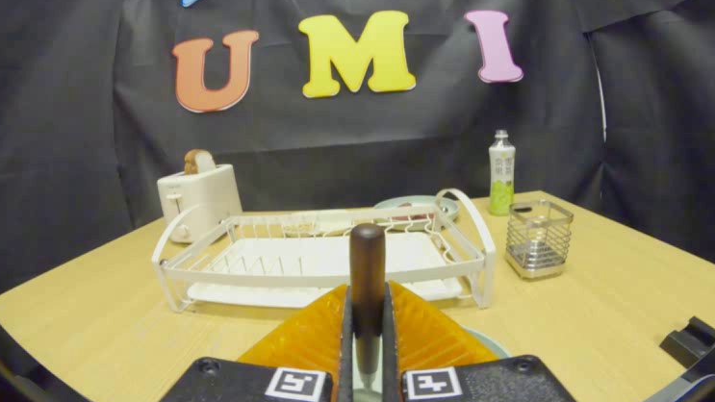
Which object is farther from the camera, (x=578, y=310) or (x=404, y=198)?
(x=404, y=198)

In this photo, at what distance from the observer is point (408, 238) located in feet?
1.882

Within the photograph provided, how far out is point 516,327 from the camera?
11.01 inches

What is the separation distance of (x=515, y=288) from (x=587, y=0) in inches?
47.04

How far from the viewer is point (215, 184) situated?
0.650 m

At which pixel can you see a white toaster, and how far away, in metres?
[196,194], 0.584 metres

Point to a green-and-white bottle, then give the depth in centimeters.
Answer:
(501,170), 64.3 centimeters

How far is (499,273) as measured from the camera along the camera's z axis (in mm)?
415

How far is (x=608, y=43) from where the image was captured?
2.193 feet

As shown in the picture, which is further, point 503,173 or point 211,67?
point 211,67

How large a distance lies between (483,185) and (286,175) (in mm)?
630

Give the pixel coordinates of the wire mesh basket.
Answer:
(539, 238)

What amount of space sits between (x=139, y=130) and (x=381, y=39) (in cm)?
90.6

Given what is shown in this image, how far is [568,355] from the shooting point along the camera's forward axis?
207 millimetres

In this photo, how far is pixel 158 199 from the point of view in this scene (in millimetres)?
927

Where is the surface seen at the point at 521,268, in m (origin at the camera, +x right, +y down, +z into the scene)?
(0.230, 0.119, 0.391)

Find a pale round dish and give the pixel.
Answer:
[419,202]

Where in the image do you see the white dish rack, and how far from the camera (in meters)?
[323,263], 0.484 meters

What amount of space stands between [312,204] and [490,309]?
0.720 meters

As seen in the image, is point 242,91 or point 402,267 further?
point 242,91

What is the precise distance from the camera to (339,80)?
0.878m

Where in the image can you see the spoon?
(367, 263)

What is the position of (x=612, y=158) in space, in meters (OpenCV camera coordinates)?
(0.926, -0.141, 0.832)
